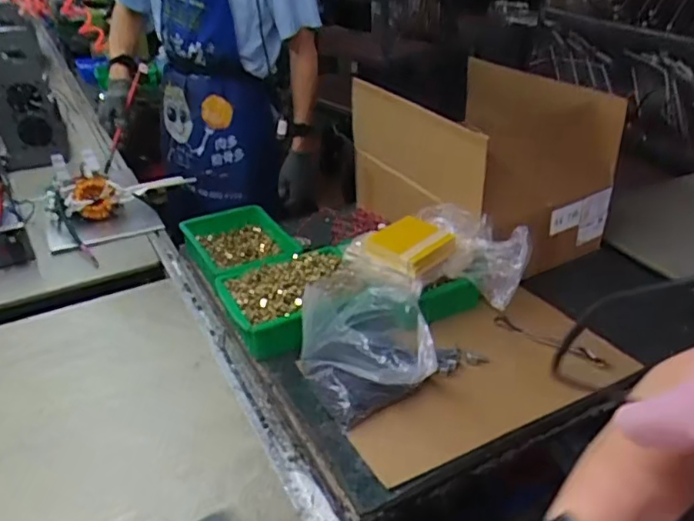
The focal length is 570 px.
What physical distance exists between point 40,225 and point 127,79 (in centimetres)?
44.1

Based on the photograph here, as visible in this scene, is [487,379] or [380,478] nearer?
[380,478]

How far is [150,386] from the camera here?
0.924m

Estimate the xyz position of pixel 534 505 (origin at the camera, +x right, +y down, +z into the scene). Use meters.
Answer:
(0.348, 0.456, 1.067)

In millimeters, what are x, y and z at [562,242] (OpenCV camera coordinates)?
(437, -36, 1169)

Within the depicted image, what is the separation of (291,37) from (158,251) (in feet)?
2.191

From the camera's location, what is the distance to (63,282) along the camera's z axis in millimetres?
1193

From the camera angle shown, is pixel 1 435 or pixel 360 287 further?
pixel 360 287

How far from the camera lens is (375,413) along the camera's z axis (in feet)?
2.645

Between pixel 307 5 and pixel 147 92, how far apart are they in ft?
3.108

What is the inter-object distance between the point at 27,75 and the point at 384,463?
1.597 metres

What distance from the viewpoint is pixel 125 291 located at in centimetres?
114.8

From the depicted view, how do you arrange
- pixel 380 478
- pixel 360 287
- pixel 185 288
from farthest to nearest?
pixel 185 288 → pixel 360 287 → pixel 380 478

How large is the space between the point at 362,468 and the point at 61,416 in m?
0.466

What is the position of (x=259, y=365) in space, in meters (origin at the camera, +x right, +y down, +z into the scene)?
(-0.144, 0.174, 0.943)

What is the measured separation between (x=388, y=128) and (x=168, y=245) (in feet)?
1.862

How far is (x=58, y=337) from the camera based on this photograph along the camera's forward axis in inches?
39.70

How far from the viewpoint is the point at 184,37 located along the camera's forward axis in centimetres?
143.7

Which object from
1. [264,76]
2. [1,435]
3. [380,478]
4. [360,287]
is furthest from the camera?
[264,76]

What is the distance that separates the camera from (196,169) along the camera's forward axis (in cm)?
159.0

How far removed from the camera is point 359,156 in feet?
4.502

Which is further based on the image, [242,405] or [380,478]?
[242,405]

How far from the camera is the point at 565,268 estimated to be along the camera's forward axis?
1217 mm
